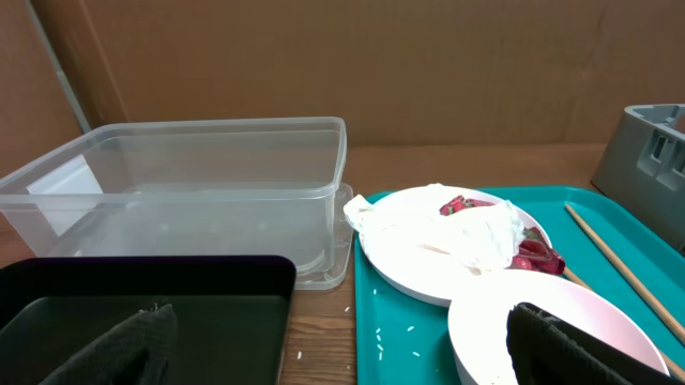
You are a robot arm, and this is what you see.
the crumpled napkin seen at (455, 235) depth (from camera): 0.339 metres
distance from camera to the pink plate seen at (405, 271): 0.332 metres
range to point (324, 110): 0.586 metres
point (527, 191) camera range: 0.432 metres
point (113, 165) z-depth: 0.452 metres
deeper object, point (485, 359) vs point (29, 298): point (29, 298)
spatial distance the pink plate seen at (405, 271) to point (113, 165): 0.395 metres
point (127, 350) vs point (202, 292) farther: point (202, 292)
